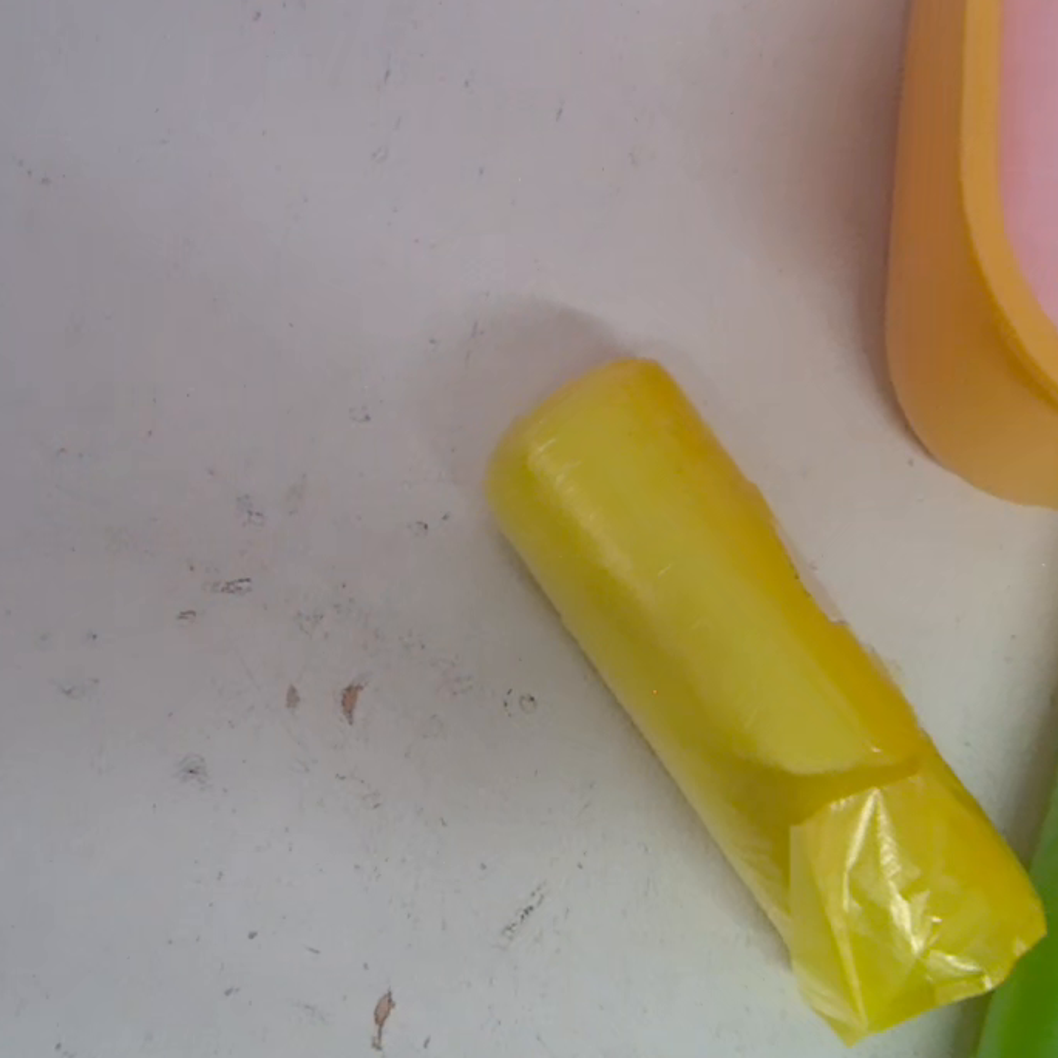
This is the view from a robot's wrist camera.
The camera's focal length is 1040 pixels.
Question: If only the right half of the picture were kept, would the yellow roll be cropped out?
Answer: no

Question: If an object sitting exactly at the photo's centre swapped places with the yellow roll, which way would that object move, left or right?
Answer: right

